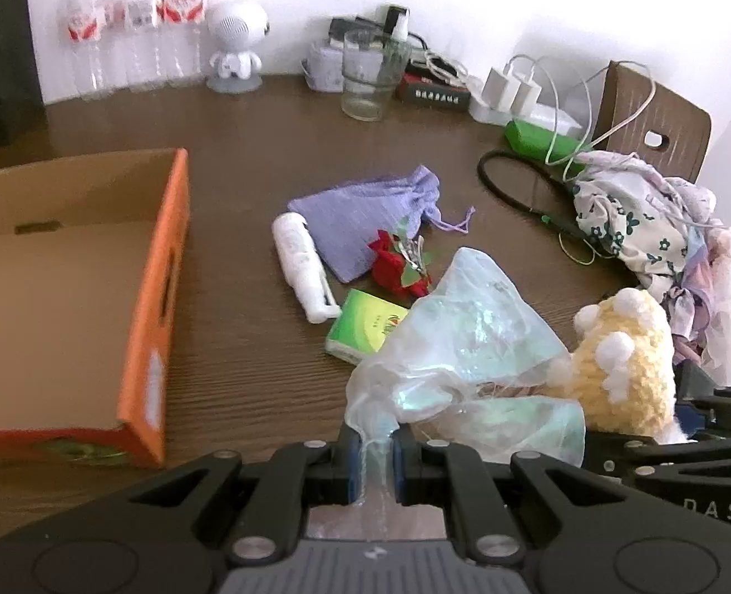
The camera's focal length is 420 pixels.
The estimated distance from the red fabric flower at column 400, row 265 to the green tissue pack at column 367, row 326 is 2.1 inches.
The estimated distance from the purple drawstring pouch at column 364, row 212 to the open orange cardboard box at column 158, row 307 is 7.3 inches.
The estimated distance from the surface at column 676, row 465 to the white spray bottle at column 303, row 262 is 10.3 inches.
The estimated distance from the surface at column 241, row 347 to the surface at column 379, row 326 is 3.8 inches.
The estimated distance from the surface at column 76, row 423 to the surface at column 631, row 250 is 20.8 inches.
The estimated distance from the surface at column 43, row 273 to the surface at column 700, row 224 is 26.4 inches.
